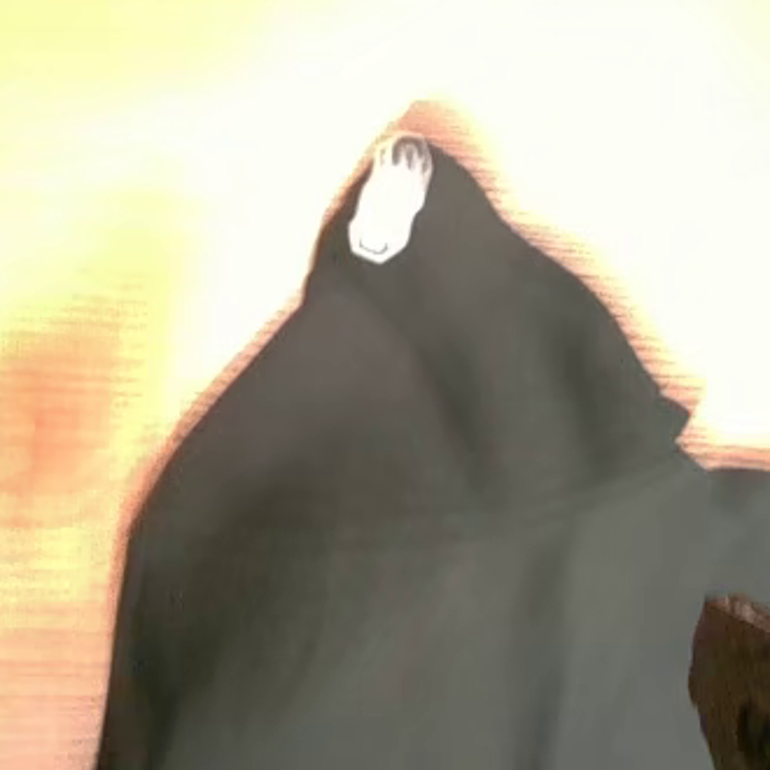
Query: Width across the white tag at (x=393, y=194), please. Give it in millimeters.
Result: Approximately 21 millimeters
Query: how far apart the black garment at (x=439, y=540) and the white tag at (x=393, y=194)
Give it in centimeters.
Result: Approximately 11.9 centimeters
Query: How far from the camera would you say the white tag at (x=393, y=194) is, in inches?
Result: Approximately 10.3 inches
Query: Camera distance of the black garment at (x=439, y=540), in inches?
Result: Approximately 10.2 inches
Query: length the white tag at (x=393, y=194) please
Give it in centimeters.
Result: Approximately 4.6 centimeters
